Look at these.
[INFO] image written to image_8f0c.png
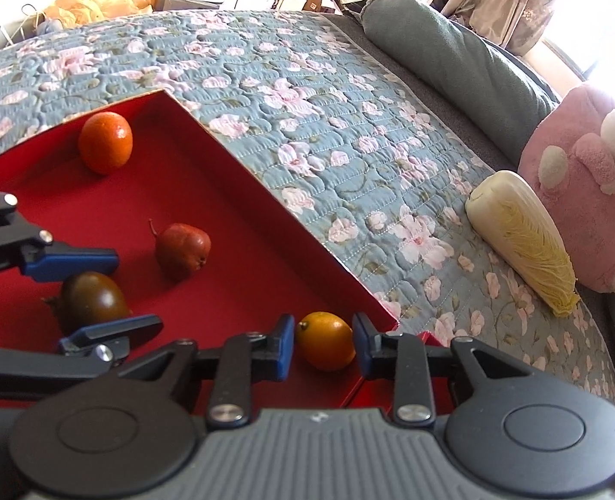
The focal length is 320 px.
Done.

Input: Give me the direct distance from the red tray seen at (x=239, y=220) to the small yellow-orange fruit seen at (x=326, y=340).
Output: Roughly 11 centimetres.
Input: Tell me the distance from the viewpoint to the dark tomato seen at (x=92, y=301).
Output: Roughly 12 centimetres.
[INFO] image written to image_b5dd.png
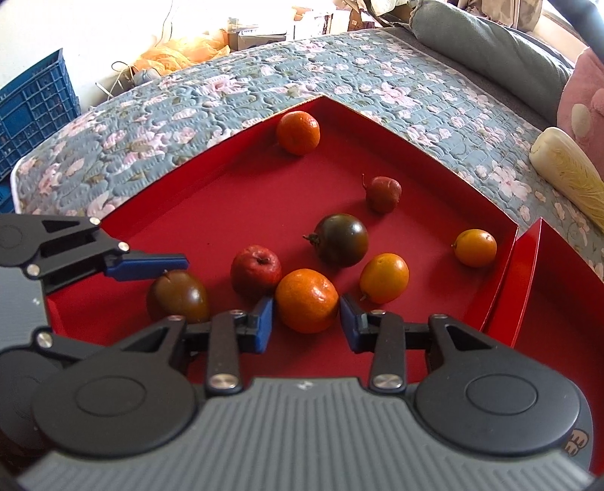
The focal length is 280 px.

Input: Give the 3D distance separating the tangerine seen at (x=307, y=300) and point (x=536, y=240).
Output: Roughly 17 centimetres.
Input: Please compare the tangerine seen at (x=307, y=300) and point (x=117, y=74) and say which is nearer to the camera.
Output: The tangerine seen at (x=307, y=300).
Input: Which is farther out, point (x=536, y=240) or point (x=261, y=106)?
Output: Point (x=261, y=106).
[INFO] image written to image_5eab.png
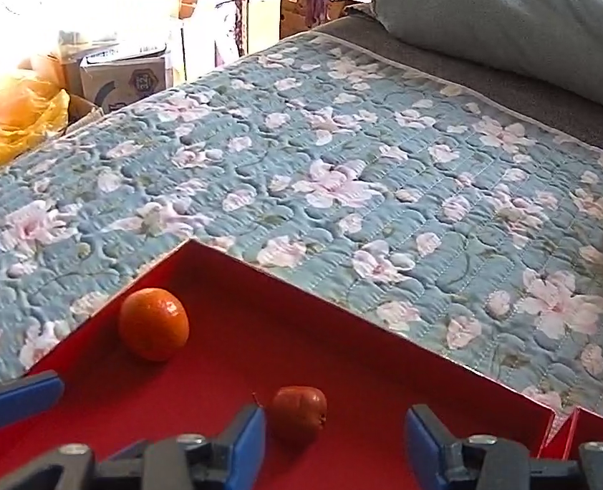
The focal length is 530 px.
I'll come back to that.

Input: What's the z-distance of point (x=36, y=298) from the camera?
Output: Roughly 33 centimetres.
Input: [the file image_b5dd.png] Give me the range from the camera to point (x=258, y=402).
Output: Roughly 5 centimetres.
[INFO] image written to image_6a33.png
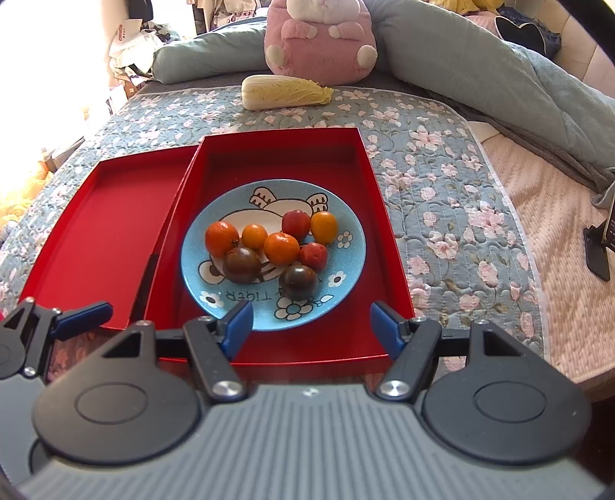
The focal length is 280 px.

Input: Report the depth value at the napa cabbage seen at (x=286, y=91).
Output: Roughly 57 centimetres.
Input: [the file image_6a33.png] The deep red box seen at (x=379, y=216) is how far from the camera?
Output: Roughly 32 centimetres.
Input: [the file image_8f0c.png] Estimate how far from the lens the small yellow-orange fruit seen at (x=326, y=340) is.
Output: Roughly 15 centimetres.
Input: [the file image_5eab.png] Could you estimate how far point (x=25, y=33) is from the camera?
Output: Roughly 121 centimetres.
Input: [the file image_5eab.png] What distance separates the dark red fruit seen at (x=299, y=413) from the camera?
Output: Roughly 25 centimetres.
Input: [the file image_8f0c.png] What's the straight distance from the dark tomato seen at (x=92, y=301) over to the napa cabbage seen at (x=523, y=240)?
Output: Roughly 38 centimetres.
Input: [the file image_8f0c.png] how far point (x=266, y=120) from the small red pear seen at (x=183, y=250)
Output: Roughly 18 centimetres.
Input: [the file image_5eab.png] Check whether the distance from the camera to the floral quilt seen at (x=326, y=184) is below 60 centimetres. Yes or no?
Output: Yes.
